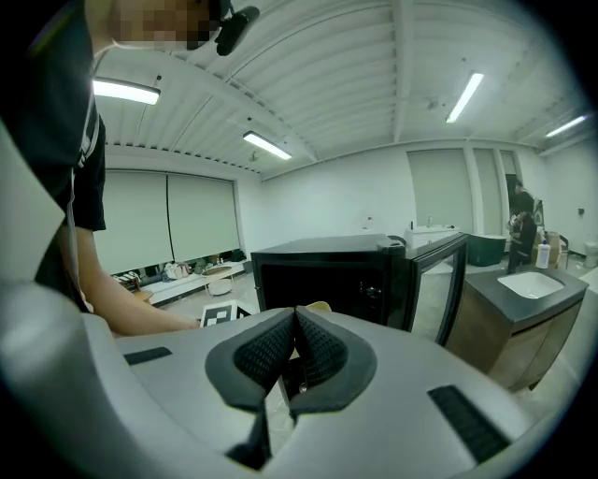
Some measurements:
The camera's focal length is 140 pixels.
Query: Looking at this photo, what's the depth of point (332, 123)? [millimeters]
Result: approximately 2166 mm
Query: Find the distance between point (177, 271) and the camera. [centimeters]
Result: approximately 223.1 cm
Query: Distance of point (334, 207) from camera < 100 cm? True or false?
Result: false
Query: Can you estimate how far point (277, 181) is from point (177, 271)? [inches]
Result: approximately 134.9 in
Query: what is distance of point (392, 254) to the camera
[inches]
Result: approximately 8.0 in
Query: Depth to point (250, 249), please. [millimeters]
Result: approximately 4015 mm
